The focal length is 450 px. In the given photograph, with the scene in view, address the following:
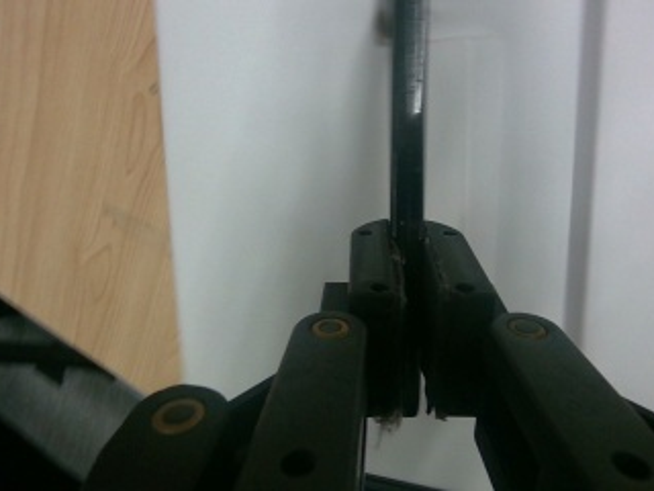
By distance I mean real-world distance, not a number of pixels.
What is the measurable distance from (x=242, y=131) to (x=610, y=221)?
0.381 ft

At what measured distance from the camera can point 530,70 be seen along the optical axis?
0.116 metres

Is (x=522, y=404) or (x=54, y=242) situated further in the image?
(x=54, y=242)

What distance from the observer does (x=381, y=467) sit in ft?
0.497

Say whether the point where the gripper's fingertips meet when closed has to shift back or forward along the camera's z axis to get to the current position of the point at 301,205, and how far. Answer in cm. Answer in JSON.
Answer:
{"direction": "forward", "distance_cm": 3.6}

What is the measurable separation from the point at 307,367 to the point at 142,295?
0.589ft

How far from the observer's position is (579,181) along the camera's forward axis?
114 mm

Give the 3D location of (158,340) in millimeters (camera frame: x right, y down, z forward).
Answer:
(-82, 47, 224)

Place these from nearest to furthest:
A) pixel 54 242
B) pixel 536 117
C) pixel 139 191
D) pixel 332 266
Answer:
pixel 536 117 → pixel 332 266 → pixel 139 191 → pixel 54 242

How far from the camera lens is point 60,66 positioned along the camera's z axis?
0.738 ft

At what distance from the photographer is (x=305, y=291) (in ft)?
0.502

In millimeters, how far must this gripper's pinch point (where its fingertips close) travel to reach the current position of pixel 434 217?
28

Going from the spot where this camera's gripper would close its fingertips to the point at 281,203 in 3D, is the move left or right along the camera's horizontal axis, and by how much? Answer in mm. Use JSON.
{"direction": "left", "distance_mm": 34}

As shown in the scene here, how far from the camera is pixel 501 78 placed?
0.119m

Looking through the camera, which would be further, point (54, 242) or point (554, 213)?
point (54, 242)

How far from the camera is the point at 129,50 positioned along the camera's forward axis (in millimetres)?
204

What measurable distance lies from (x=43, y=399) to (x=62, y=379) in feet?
0.372

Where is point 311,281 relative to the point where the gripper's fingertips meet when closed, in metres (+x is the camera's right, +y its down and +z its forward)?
(-0.024, 0.005, 0.039)

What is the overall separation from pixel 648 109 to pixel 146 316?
21.8 centimetres

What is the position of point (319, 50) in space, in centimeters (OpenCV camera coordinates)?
(-0.2, -6.0, 13.8)

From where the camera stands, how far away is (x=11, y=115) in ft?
0.798

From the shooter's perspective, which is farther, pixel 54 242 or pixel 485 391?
pixel 54 242

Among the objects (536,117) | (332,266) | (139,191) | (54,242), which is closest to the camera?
(536,117)

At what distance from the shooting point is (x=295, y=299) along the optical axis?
0.155 m

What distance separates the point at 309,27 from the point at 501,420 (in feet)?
0.402

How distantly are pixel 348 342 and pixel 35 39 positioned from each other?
0.245 metres

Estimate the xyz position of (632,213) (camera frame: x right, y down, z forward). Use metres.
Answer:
(0.079, -0.008, 0.108)
